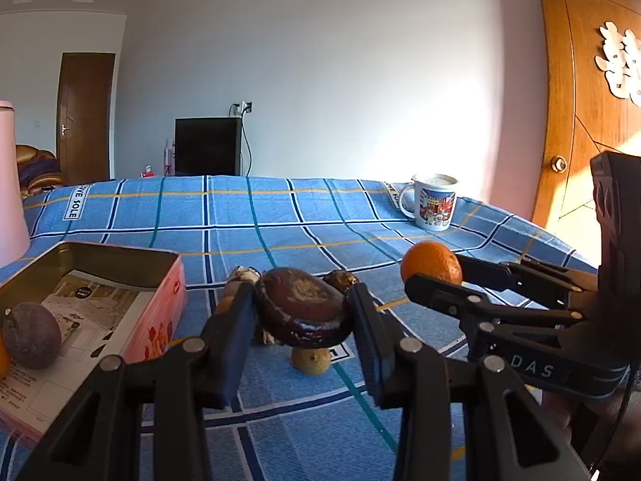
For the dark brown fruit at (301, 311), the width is 4.0 cm.
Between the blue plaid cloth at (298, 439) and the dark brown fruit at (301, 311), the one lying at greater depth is the blue plaid cloth.
